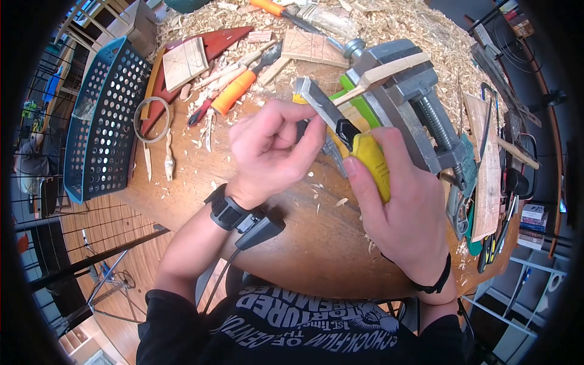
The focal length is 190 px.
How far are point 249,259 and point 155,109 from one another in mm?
306

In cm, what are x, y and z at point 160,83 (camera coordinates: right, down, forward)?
(-24.7, -18.2, 23.6)

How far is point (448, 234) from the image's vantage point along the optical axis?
273 millimetres

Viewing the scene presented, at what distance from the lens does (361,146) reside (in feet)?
0.46

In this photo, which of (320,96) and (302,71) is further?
(302,71)

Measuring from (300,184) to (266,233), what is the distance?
0.08 meters

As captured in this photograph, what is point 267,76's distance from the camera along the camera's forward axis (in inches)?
9.56

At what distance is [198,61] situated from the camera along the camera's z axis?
0.741 feet

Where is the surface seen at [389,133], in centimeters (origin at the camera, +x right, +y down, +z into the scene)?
(6.7, -3.6, 11.9)

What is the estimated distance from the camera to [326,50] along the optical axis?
23.9cm

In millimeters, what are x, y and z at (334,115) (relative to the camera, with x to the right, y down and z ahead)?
(31, -56, 142)

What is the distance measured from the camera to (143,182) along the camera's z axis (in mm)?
259

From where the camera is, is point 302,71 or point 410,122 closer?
point 410,122

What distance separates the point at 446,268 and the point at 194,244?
0.31 m

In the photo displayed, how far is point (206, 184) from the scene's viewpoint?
26.2 cm

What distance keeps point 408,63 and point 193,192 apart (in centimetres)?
33.3

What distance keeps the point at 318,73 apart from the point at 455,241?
0.43 meters

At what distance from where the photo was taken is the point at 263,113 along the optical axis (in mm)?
128

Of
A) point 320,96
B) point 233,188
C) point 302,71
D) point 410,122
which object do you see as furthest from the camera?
point 302,71

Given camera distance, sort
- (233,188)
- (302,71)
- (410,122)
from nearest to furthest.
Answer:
(410,122) < (233,188) < (302,71)

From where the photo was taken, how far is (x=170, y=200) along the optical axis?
0.26m

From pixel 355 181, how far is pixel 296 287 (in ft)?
0.73
